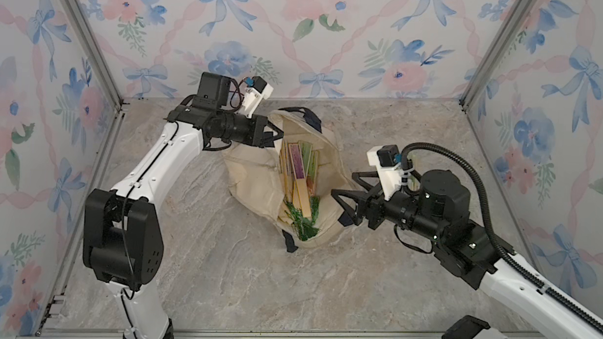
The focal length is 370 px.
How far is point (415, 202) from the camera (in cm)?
64.3
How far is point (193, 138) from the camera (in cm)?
61.1
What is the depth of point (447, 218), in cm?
56.4
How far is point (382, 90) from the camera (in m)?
1.250
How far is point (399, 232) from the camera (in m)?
0.946
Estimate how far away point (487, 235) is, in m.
0.518
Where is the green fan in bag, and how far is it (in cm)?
(306, 227), 92.2 cm
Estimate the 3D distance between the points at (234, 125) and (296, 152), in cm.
31.8
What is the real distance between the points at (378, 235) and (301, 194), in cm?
22.3
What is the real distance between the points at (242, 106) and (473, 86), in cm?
85.0
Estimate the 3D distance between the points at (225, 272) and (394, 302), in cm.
39.7
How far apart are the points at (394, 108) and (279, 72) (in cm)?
39.9
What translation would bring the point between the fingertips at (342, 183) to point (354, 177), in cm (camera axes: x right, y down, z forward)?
2.9, -0.8, 2.3
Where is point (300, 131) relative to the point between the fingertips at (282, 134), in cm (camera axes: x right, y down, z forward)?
4.0, -0.8, -0.3
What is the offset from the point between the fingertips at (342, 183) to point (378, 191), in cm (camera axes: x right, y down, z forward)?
4.9, 0.5, -7.9
